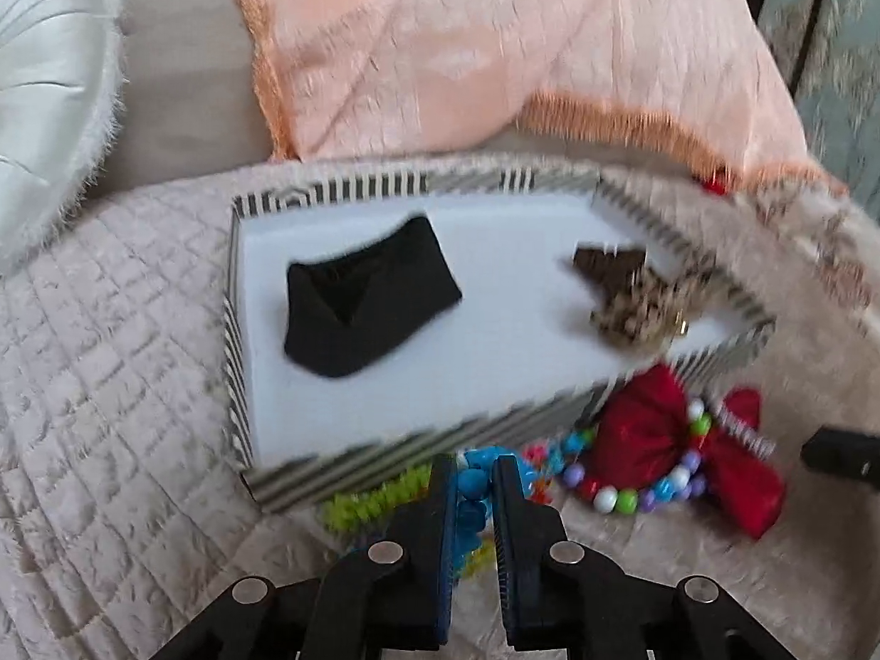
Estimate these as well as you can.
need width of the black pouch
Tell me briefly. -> About 0.06m.
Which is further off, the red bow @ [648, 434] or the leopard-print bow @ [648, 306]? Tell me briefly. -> The leopard-print bow is more distant.
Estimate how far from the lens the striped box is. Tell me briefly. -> The camera is 0.15m from the striped box.
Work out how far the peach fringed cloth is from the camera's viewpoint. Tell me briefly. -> Somewhere near 0.38m.
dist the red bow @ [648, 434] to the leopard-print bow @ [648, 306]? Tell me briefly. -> Estimated: 0.09m.
